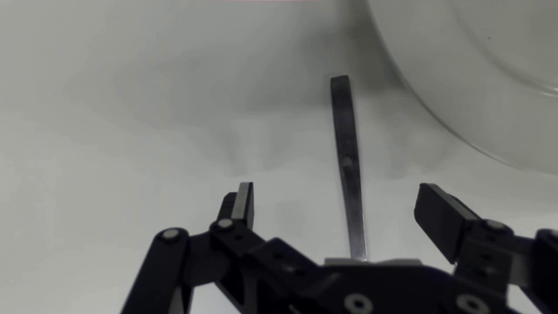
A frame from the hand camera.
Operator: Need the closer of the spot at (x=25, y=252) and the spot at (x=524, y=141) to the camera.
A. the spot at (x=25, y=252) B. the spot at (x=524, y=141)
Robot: B. the spot at (x=524, y=141)
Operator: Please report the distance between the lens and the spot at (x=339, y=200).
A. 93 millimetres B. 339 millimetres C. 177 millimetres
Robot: C. 177 millimetres
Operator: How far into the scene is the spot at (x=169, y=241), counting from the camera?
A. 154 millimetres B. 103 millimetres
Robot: B. 103 millimetres
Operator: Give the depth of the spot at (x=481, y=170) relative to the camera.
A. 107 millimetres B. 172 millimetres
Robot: B. 172 millimetres
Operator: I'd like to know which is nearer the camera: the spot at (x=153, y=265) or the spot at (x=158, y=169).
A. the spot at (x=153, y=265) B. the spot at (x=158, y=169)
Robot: A. the spot at (x=153, y=265)
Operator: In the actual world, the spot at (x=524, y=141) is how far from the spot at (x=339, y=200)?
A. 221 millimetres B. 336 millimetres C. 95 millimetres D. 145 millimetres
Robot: C. 95 millimetres
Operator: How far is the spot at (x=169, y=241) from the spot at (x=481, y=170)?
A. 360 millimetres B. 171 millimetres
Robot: B. 171 millimetres
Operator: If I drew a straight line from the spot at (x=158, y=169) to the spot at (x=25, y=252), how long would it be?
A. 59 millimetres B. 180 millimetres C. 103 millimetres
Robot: C. 103 millimetres
